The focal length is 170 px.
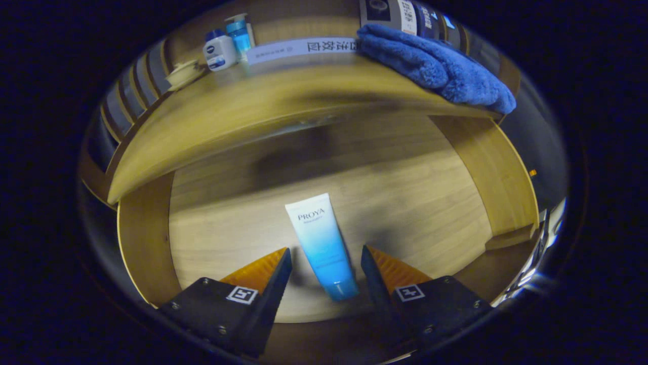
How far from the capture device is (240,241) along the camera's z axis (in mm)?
165

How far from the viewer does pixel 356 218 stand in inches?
6.97

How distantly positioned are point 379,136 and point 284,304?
27.8 centimetres

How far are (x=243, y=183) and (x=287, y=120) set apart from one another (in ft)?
0.474

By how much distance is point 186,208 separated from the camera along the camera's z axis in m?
0.180

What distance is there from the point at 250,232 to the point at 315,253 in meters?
0.086

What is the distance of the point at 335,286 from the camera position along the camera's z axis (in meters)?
0.127

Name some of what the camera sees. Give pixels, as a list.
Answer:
- blue pump bottle [239,32]
- white strip [304,48]
- white jar [219,51]
- white-to-blue tube [323,245]
- wooden drawer [147,243]
- blue folded towel [435,63]

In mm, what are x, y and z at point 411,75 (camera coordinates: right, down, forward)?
(70, -108, 92)

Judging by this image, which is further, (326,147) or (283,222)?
(326,147)

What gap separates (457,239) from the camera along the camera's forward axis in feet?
0.520

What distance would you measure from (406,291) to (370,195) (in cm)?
13.5

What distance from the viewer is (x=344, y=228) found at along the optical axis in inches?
6.79

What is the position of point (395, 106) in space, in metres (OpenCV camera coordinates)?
(0.043, -0.061, 0.088)

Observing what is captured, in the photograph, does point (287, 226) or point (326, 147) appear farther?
point (326, 147)

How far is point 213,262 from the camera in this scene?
152mm

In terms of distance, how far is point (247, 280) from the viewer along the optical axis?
0.083 meters

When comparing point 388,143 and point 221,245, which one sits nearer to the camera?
point 221,245
